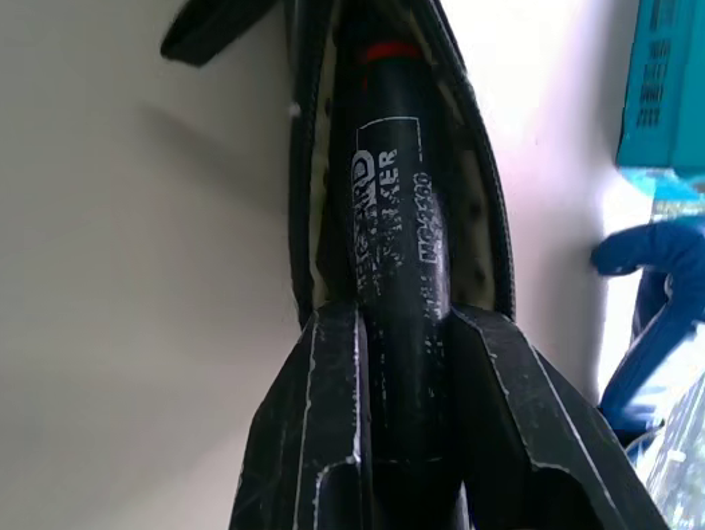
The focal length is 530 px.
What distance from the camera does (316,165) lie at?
0.348 feet

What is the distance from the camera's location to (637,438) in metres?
0.325

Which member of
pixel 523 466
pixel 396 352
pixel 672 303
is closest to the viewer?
pixel 523 466

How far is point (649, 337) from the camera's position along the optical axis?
0.306 m

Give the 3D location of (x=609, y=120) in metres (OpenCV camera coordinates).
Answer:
(0.171, -0.096, 0.346)

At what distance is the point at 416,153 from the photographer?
98 millimetres

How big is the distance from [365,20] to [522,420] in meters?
0.080

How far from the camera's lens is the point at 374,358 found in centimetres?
8.6

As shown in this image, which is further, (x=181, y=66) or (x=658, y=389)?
(x=658, y=389)

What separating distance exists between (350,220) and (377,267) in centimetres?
1.2

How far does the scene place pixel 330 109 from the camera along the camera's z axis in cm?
10.6

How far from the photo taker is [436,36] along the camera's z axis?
0.097m

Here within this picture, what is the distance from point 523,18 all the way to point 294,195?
189 mm

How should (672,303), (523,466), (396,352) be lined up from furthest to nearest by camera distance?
(672,303) → (396,352) → (523,466)

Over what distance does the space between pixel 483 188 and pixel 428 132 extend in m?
0.015

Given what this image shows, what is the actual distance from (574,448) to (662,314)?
286 mm

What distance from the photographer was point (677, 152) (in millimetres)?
330

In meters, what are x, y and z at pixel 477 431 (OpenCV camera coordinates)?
(0.017, 0.022, 0.071)

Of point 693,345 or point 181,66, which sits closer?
point 181,66

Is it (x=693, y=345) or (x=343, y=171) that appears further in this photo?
(x=693, y=345)

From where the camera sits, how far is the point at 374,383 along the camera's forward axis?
0.275 ft

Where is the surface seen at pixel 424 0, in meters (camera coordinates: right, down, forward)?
(0.013, -0.048, 0.094)

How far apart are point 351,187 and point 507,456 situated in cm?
5.8
